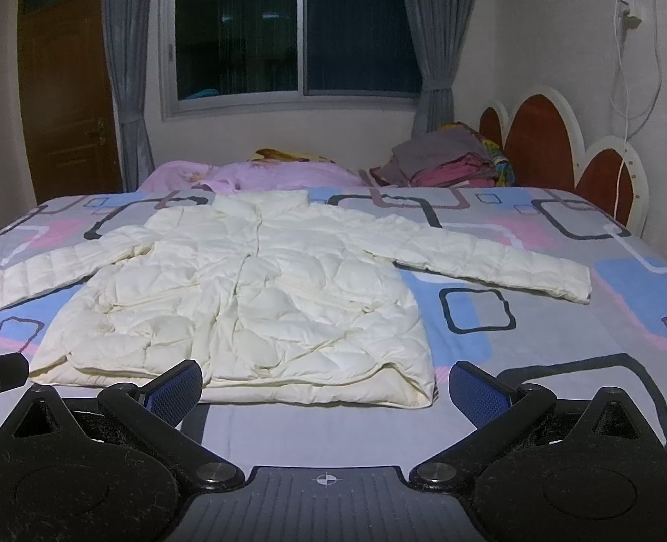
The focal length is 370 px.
Is it the spot at pixel 544,498 or the spot at pixel 231,109 that's farther from the camera?
the spot at pixel 231,109
I want to know how far the spot at pixel 438,280 is from the camera. Give it in feet.
2.0 feet
Tell me how far it is between the spot at pixel 231,109 and the spot at pixel 233,508. Give it in feet.
7.9 feet
Distance of the spot at pixel 544,498 relative to the spot at pixel 436,47? Give it in feet.
7.9 feet
